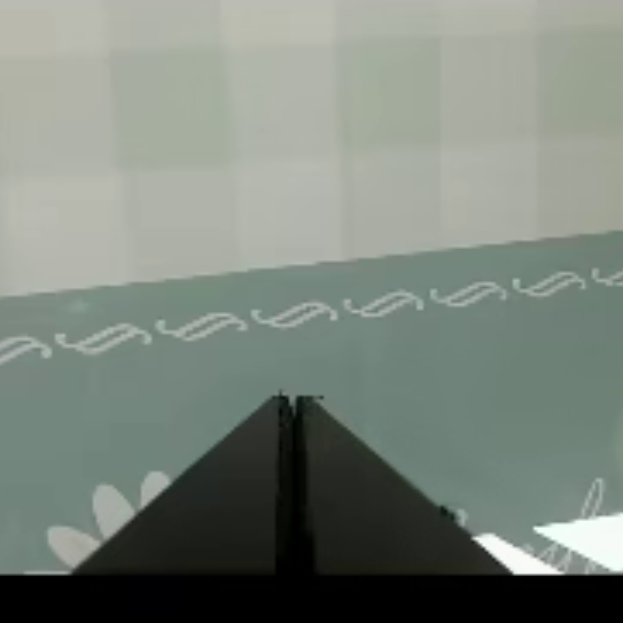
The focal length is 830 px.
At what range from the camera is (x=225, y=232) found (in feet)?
0.97

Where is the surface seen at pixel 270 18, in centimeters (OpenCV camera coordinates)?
(-1.4, -10.2, 28.5)

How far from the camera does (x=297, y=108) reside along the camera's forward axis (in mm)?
294

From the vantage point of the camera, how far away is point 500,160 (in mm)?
318

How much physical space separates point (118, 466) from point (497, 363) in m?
0.15

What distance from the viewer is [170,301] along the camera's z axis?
0.30m

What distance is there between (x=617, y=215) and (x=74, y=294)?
215 millimetres

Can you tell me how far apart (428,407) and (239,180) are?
4.67 inches

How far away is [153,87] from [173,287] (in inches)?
2.75

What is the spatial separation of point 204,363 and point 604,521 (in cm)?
19.3

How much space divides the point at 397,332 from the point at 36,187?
143 mm

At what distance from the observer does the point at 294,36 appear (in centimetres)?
28.9

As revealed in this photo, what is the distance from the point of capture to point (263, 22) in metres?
0.28

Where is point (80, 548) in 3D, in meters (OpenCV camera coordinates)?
(-0.086, 0.089, 0.308)

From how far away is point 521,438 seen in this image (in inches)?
13.65

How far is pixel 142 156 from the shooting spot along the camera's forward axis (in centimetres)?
28.4

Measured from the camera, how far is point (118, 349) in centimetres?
29.7

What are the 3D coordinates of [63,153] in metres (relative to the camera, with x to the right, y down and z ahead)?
(-0.084, -0.054, 0.278)
